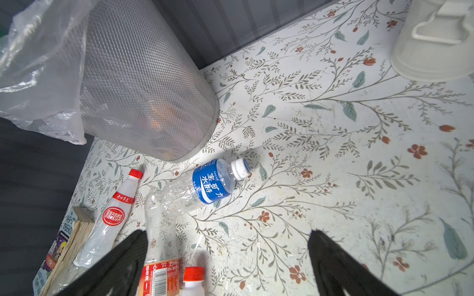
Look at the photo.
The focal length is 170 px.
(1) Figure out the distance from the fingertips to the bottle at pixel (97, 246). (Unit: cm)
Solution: about 41 centimeters
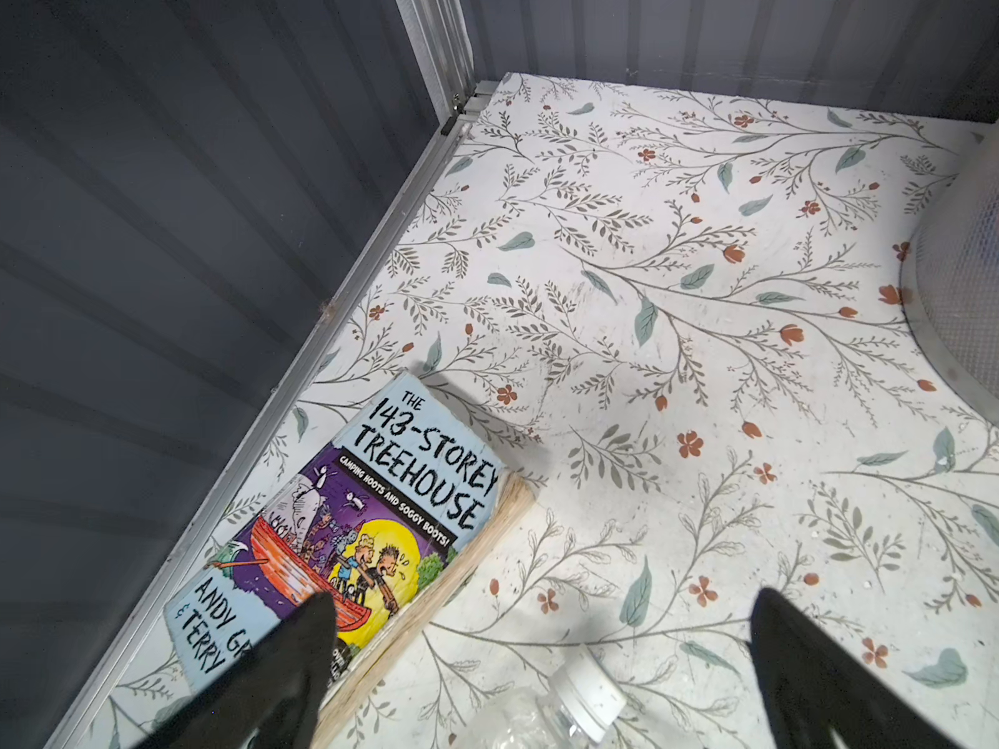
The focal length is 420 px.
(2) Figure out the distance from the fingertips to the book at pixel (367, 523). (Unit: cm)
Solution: about 19 centimeters
